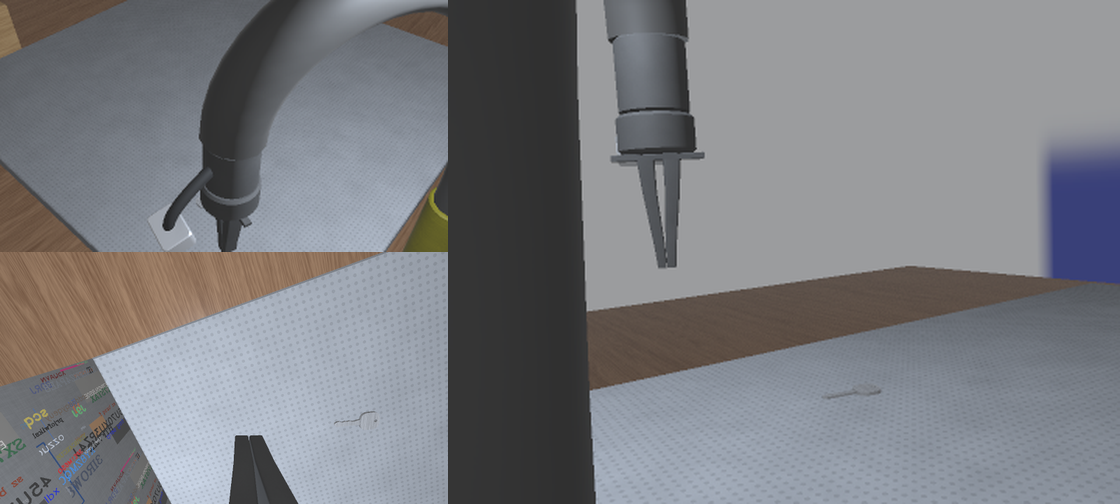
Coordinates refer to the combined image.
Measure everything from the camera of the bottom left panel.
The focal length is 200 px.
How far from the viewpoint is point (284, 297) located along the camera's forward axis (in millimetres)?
223

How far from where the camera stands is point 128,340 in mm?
848

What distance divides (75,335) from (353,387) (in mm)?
998

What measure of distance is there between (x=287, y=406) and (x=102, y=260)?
88.4 cm

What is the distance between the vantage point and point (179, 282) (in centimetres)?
78.9

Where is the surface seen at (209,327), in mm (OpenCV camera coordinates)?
(-16, -59, 231)

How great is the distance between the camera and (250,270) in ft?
2.56

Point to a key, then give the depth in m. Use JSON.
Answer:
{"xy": [363, 421], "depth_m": 0.266}

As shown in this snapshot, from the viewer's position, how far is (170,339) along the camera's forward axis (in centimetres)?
23.5

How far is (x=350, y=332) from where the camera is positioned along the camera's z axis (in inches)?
9.28

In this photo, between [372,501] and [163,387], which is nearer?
[163,387]

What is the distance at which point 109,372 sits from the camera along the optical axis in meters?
0.24

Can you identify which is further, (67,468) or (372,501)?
(67,468)

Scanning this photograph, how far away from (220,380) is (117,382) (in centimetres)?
12.7

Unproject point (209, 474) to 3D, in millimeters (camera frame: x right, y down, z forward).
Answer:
(-20, 140, 290)

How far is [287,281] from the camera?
0.79 m

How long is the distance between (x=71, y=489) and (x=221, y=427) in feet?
1.17

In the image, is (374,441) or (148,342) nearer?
(148,342)
